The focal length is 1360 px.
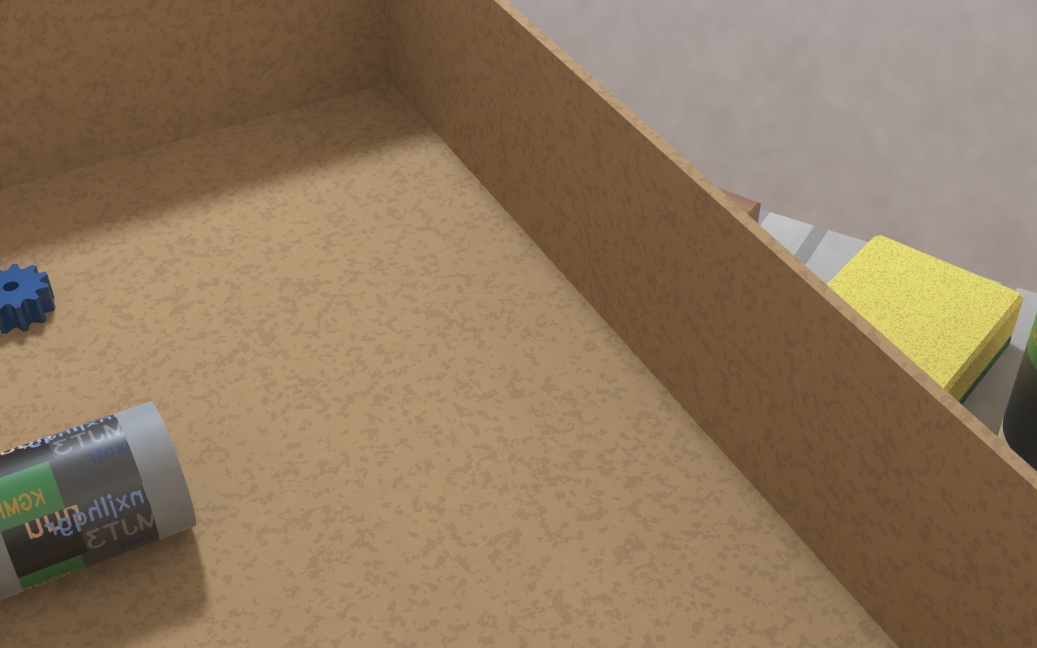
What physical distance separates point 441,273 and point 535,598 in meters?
0.204

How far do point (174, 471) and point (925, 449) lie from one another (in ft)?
0.895

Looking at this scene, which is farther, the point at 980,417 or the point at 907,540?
the point at 980,417

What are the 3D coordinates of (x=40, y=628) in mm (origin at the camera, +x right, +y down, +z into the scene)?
(-180, 115, 512)

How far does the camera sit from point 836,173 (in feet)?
3.460

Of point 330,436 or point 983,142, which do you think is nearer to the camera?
point 330,436

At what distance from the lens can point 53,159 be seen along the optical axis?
2.404ft

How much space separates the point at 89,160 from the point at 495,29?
0.248 meters

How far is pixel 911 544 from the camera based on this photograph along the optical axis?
473 mm

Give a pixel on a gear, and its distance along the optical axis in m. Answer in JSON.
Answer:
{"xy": [23, 297], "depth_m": 0.637}

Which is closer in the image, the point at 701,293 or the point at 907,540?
the point at 907,540

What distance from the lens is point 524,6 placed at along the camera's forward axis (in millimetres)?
1192

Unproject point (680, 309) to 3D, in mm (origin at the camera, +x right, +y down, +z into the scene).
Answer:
(68, -6, 571)

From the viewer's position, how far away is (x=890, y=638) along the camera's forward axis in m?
0.505

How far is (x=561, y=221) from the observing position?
65.1 centimetres

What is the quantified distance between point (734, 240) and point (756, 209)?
0.578ft

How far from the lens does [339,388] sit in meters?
0.610

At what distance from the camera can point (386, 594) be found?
52.3cm
